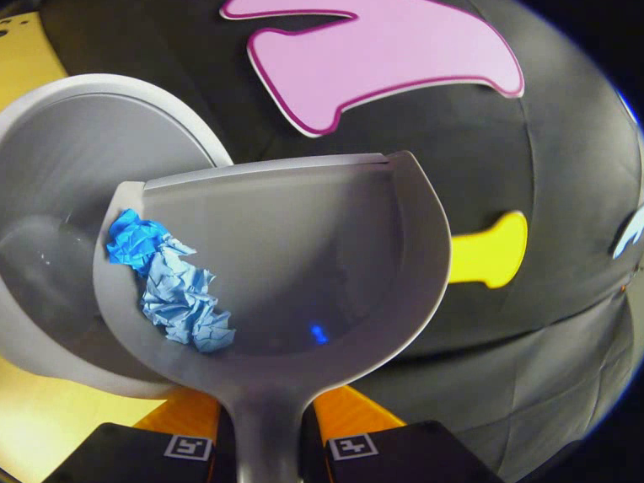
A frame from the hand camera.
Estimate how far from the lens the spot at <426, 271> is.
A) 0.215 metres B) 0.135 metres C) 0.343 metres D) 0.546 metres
B)
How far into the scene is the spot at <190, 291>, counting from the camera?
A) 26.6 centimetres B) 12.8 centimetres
B)
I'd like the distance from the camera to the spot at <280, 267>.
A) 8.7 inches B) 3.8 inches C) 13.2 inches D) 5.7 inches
D)
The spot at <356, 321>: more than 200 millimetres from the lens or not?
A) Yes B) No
B)
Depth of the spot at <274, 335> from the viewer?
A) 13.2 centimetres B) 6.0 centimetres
A)
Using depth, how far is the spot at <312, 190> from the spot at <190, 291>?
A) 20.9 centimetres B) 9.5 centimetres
B)
